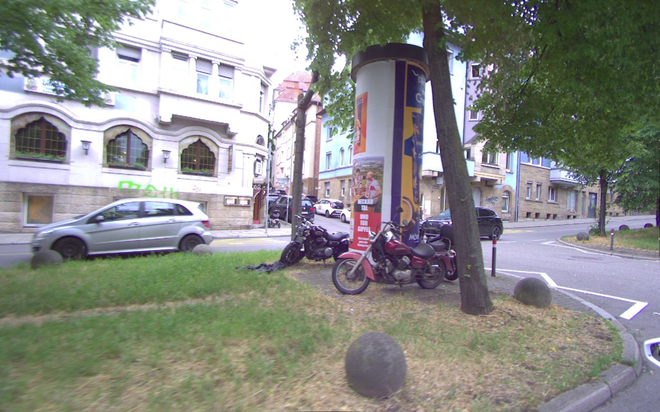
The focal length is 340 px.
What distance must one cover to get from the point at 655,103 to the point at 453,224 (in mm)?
3055

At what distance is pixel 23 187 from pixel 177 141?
237 inches

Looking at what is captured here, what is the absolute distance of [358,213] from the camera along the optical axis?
20.6 feet

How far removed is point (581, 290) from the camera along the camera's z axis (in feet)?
20.7

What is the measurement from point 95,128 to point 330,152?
23.6 m

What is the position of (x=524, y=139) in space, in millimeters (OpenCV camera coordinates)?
(3248, -1124, 5725)

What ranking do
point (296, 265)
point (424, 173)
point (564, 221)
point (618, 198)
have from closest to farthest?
point (296, 265), point (618, 198), point (424, 173), point (564, 221)

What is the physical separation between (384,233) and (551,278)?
14.8ft

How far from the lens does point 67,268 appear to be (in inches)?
240

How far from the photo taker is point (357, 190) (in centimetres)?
631

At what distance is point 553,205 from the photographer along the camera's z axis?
1354 inches

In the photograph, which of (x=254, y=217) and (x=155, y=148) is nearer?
(x=155, y=148)

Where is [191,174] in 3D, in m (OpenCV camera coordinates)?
(-6.92, -1.62, 16.63)

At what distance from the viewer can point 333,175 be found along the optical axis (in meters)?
34.9

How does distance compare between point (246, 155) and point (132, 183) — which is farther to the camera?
point (246, 155)

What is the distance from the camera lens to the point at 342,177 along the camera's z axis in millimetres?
33726

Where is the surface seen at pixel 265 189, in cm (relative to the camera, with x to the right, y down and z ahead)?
(-328, -92, 1649)

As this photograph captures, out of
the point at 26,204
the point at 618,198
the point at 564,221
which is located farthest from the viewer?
the point at 564,221

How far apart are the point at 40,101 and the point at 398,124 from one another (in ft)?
49.7

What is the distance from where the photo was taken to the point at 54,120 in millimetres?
13974

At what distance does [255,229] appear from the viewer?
1670 centimetres

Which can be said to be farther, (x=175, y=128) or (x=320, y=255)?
(x=175, y=128)

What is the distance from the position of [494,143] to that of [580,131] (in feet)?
3.98
